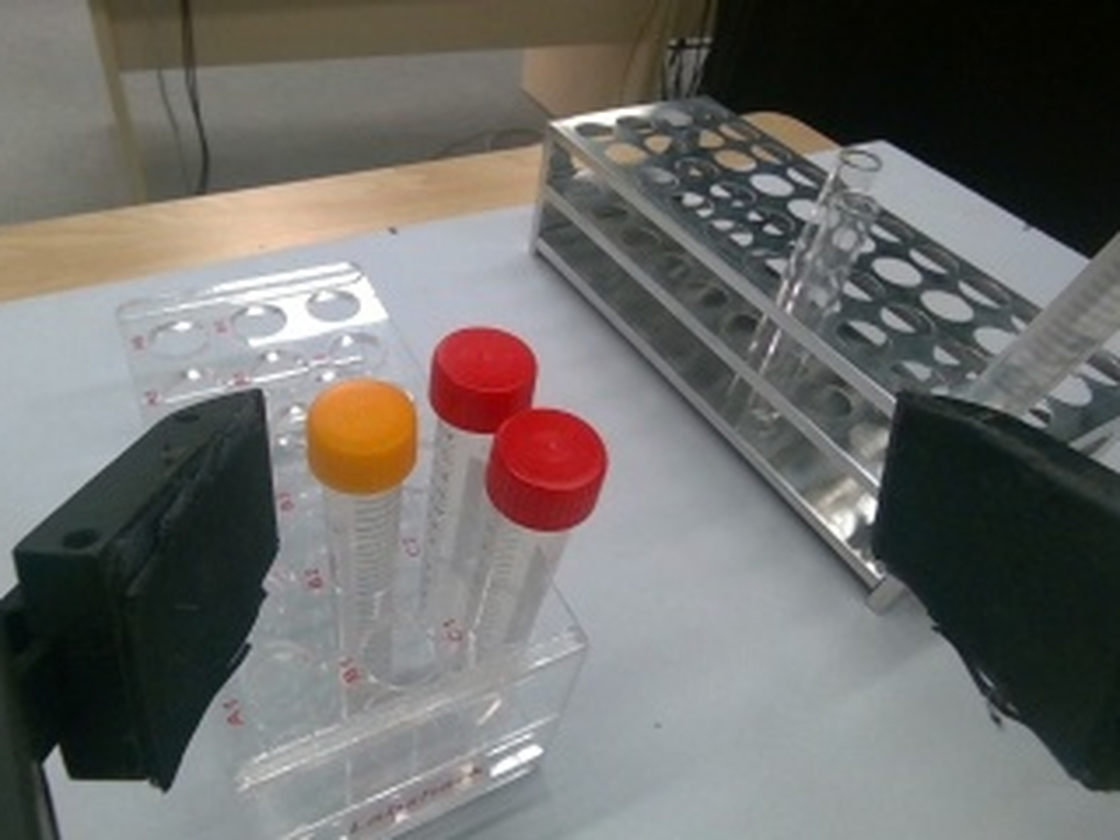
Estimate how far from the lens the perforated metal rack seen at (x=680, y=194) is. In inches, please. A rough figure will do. 13 in.
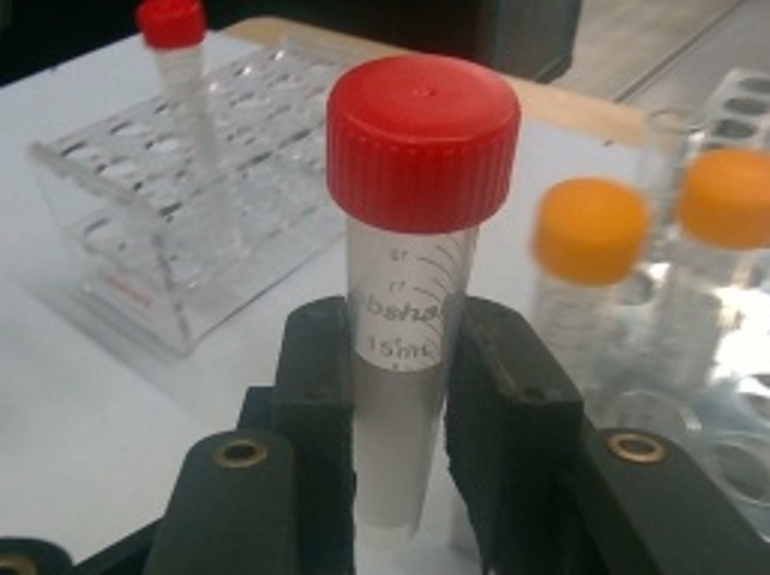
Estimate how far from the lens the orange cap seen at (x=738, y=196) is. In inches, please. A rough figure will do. 5 in.
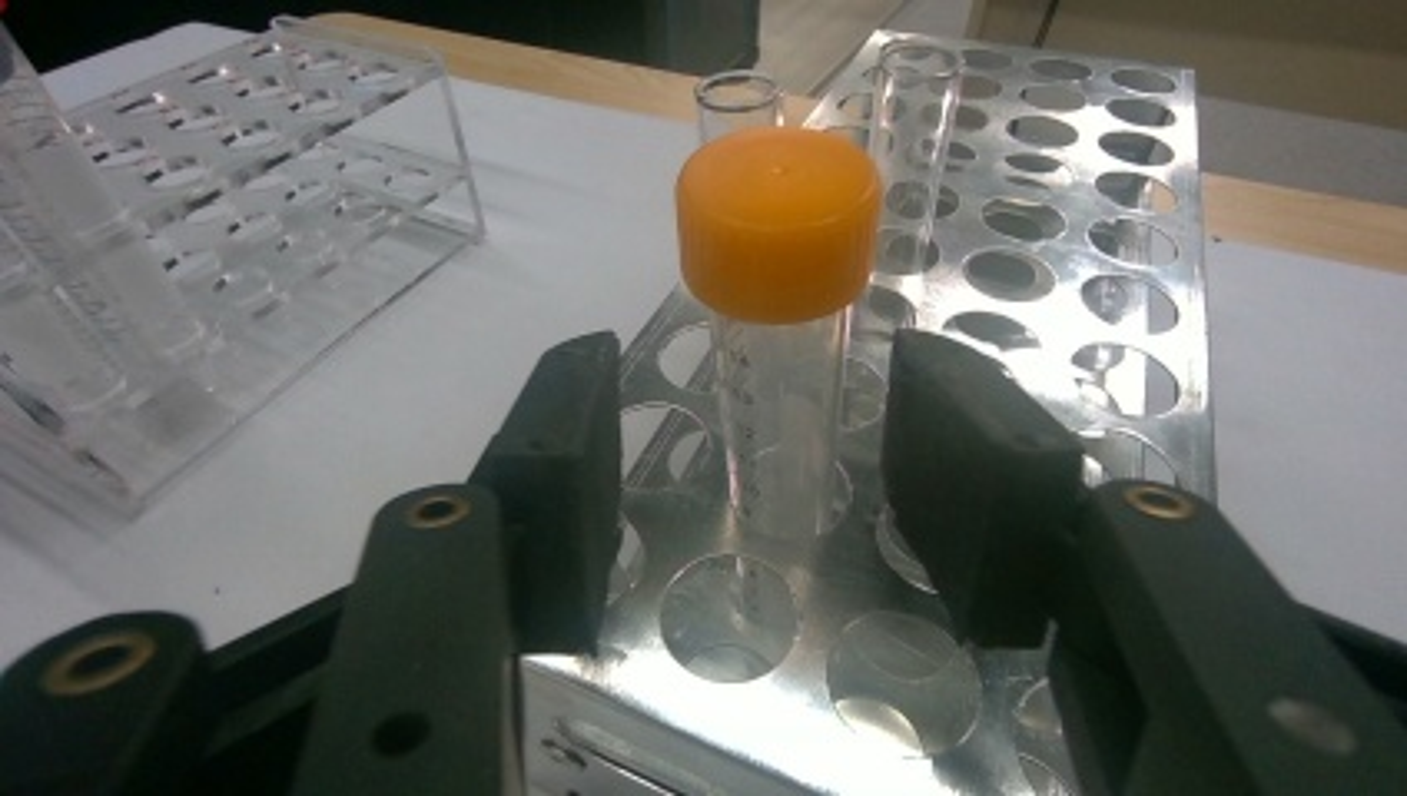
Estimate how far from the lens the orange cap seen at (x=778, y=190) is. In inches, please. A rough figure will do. 3 in.
